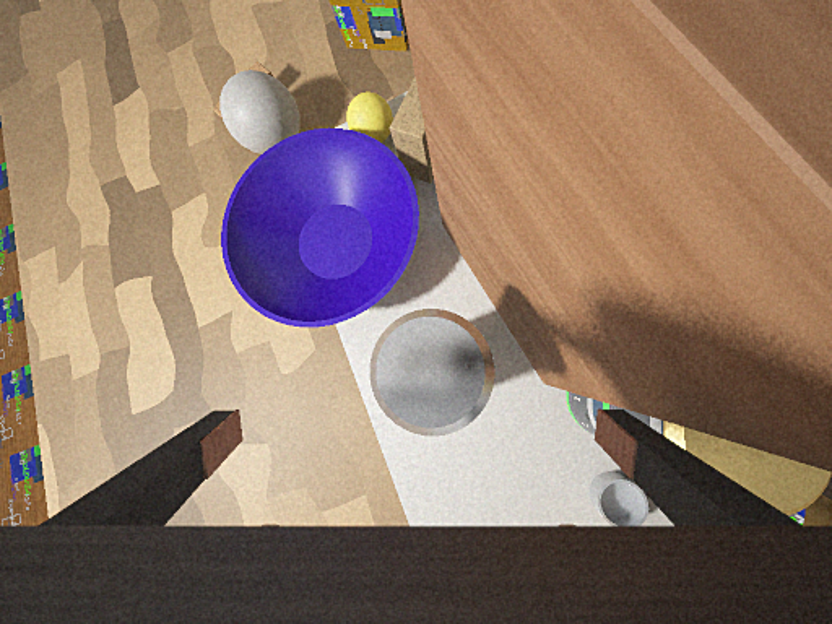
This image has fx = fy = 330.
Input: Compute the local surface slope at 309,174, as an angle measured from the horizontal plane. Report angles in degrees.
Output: 40
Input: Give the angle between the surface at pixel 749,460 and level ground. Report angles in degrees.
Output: 0
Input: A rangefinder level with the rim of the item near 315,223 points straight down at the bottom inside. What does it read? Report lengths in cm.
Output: 4
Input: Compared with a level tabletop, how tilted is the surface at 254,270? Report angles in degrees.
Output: 44
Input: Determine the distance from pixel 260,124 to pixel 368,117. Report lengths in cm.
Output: 9
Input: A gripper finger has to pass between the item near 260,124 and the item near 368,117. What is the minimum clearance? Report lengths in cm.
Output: 4
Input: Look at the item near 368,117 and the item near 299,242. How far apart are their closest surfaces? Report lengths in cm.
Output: 2
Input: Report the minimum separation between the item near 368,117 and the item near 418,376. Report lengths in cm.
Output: 17
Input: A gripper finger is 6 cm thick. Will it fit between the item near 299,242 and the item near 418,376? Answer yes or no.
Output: no
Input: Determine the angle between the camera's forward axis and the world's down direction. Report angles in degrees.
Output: 12
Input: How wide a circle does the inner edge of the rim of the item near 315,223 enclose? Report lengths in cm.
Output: 15
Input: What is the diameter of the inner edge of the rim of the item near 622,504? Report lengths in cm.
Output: 3
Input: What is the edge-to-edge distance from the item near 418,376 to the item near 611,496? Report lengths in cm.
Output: 10
